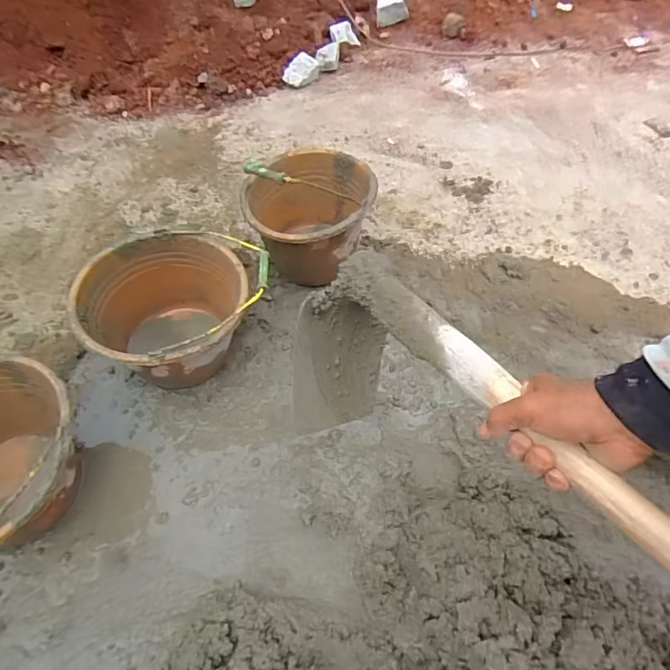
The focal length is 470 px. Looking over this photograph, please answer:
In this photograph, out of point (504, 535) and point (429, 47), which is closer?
point (504, 535)

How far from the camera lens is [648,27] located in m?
1.71

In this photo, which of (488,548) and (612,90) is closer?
(488,548)

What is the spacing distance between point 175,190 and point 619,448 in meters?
1.14

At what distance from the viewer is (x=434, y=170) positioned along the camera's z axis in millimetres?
1273

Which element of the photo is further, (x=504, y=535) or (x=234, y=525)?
(x=234, y=525)

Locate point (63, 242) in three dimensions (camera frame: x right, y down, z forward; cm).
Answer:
(-62.1, -21.1, 108.3)

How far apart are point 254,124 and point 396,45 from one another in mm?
640

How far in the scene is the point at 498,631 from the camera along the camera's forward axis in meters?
0.57

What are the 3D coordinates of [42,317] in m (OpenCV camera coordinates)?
(-0.578, -0.034, 0.935)

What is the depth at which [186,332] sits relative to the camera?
3.099ft

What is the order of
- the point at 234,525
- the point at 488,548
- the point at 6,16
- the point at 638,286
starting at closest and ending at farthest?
the point at 488,548, the point at 234,525, the point at 638,286, the point at 6,16

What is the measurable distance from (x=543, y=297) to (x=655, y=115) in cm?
83.7

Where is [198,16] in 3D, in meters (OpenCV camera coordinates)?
(-0.448, -1.045, 1.553)

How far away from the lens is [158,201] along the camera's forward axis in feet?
3.87

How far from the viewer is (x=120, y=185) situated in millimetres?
1200

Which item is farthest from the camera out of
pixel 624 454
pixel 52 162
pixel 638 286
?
pixel 52 162

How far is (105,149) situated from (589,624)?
1.45 m

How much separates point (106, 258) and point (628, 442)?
2.551ft

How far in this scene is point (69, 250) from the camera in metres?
1.07

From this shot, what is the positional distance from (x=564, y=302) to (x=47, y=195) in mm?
1252

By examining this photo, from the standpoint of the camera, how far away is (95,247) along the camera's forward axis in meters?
1.08

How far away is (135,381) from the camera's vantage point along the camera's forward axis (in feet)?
2.85
